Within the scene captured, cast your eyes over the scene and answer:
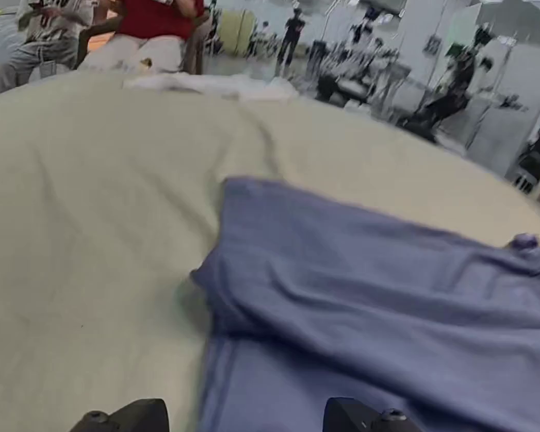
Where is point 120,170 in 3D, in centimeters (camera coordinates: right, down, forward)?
(-15.0, -5.1, 27.3)

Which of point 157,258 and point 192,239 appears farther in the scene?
point 192,239

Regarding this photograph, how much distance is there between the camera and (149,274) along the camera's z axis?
0.174m

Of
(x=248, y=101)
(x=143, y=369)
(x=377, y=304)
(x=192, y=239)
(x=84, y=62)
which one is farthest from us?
(x=84, y=62)

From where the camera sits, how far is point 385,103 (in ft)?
12.955

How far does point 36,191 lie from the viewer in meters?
0.219

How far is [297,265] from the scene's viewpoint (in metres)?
0.196

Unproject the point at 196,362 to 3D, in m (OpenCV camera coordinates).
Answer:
(-0.037, 0.074, 0.133)

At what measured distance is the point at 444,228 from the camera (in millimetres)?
354

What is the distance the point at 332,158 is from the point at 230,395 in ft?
1.235

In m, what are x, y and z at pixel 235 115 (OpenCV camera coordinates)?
(-0.057, -0.180, 0.505)

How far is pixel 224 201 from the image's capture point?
0.257 m

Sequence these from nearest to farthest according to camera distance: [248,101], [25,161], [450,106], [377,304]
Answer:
[377,304] → [25,161] → [248,101] → [450,106]

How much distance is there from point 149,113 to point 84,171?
0.223 meters

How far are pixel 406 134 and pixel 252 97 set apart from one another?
507 mm

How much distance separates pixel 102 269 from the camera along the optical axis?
0.549ft

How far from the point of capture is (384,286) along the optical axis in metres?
0.193

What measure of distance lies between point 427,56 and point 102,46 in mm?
5736

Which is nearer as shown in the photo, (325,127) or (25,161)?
(25,161)

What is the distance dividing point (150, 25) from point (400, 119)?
2.429 meters

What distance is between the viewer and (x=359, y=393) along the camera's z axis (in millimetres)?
125

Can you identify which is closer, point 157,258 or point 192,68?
point 157,258

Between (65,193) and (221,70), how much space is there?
5020 mm
